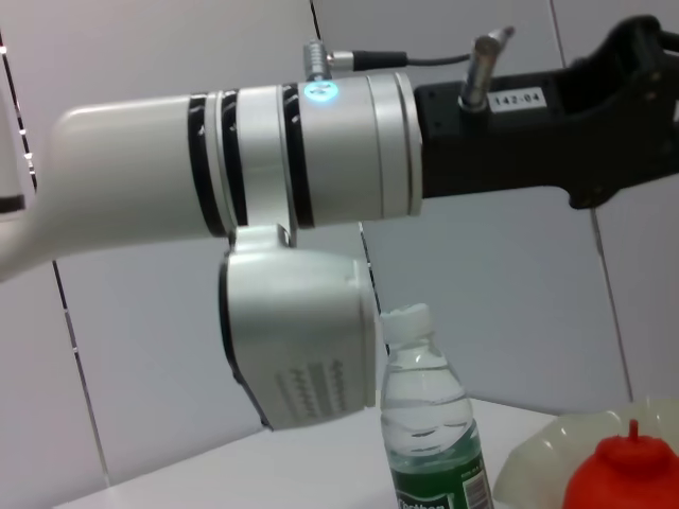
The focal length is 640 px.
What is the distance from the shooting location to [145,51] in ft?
2.67

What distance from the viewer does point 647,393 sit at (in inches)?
22.53

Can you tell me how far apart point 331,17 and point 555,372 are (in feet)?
1.82

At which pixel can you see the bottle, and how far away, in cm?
(430,424), 39.0 cm

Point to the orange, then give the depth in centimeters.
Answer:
(626,478), 38.5 centimeters

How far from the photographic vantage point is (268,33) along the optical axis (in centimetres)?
89.0

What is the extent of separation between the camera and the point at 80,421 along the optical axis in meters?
0.76

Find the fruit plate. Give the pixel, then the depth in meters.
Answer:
[542,467], 0.452 meters

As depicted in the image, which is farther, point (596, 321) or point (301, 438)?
point (301, 438)

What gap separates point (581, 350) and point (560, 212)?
13.6cm

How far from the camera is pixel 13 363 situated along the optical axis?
2.403 ft

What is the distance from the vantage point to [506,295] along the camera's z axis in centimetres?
70.2

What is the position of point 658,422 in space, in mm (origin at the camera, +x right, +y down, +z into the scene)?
(232, 124, 483)

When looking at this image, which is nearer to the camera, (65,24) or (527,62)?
(527,62)

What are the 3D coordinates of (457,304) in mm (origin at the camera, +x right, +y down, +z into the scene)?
(135, 60, 782)

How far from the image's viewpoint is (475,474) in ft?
1.29

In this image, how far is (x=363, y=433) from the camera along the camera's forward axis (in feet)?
2.47

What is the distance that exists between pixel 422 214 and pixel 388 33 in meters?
0.23

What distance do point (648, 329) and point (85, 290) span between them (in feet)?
2.00

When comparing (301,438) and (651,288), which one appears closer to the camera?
(651,288)
